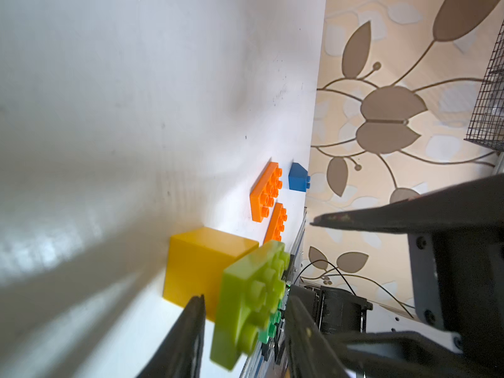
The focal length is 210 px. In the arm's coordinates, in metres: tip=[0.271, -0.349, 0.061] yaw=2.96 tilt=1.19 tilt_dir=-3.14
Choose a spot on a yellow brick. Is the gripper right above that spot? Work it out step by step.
Yellow brick: pixel (199, 265)
Going straight down, the gripper lands at: (217, 297)
Error right in the picture ≈ 0.002 m
Error up in the picture ≈ 0.014 m
Picture right, in the arm's axes = (cos(yaw), sin(yaw)) = (cos(2.96), sin(2.96)) = (-0.984, 0.181)
Picture up, in the arm's axes = (-sin(yaw), cos(yaw)) = (-0.181, -0.984)
Move = error right × picture right + error up × picture up = 0.002 × (-0.984, 0.181) + 0.014 × (-0.181, -0.984) = (-0.005, -0.013) m
Target = tip + move = (0.271, -0.349) + (-0.005, -0.013) = (0.266, -0.362) m
Distance to move = √((-0.005)² + (-0.013)²) = 0.014 m
Lined up (within 0.02 m)? 0.014 < 0.02, so yes
